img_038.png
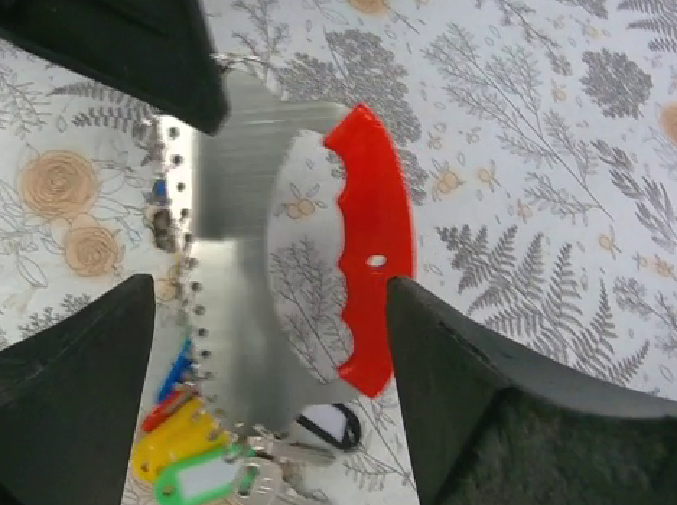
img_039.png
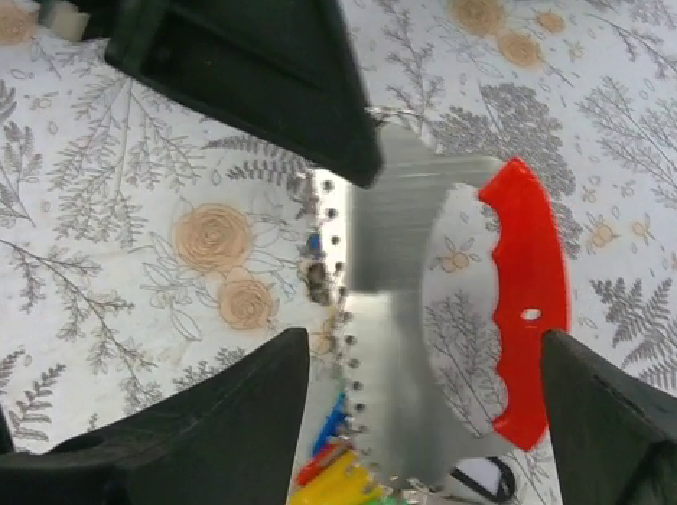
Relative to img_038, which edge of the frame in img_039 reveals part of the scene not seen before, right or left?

left

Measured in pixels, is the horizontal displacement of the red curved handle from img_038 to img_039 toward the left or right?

right

